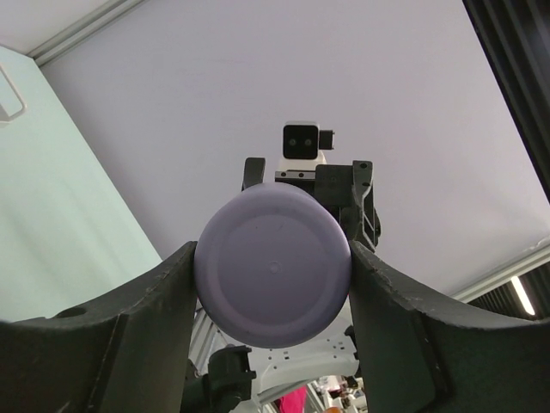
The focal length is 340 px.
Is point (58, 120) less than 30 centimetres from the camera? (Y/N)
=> N.
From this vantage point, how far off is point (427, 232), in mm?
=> Maybe 854 millimetres.
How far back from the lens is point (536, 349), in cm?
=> That's 4.2 centimetres.
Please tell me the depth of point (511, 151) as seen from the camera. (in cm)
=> It's roughly 81.8 centimetres from the lens.
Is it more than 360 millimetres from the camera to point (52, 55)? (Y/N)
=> Y.
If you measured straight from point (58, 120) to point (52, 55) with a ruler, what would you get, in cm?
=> I'd say 19.5 centimetres.
